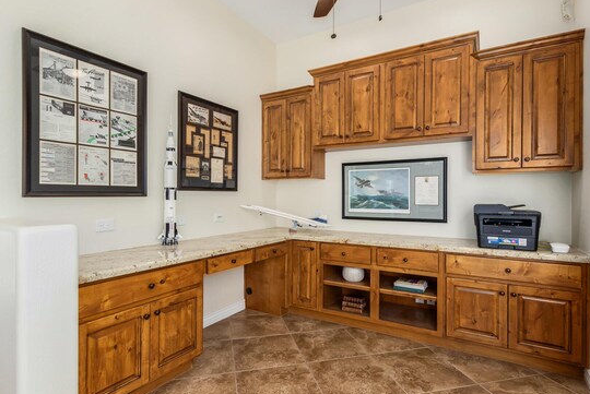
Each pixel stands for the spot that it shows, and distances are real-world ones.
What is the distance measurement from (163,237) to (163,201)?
1.03 feet

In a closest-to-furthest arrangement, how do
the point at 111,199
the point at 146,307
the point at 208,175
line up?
the point at 146,307, the point at 111,199, the point at 208,175

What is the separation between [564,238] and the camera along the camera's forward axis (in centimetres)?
262

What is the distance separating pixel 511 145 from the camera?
251cm

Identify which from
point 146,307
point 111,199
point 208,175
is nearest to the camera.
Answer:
point 146,307

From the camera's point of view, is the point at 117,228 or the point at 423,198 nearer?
the point at 117,228

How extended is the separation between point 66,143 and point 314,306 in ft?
8.43

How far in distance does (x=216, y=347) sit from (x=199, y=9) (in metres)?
3.20

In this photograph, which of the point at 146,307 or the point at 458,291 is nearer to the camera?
the point at 146,307

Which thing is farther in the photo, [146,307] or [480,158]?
[480,158]

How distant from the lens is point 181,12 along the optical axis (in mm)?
2881

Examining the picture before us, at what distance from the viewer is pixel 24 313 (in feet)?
4.33

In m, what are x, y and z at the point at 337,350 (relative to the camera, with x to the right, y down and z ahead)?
(0.36, 1.31, 2.62)

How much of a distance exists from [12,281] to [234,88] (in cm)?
272

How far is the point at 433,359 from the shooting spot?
8.15ft

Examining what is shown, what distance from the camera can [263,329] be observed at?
306cm

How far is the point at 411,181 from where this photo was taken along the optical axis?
3.25m

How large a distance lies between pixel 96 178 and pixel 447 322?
9.70 feet

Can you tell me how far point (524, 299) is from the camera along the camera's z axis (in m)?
2.32

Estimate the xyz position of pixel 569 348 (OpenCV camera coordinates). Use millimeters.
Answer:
(1955, 1080, 2190)

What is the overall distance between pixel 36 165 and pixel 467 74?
3.28m

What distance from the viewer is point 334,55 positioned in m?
3.78

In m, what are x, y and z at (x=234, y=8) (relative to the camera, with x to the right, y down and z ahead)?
(-0.67, -2.08, 3.39)
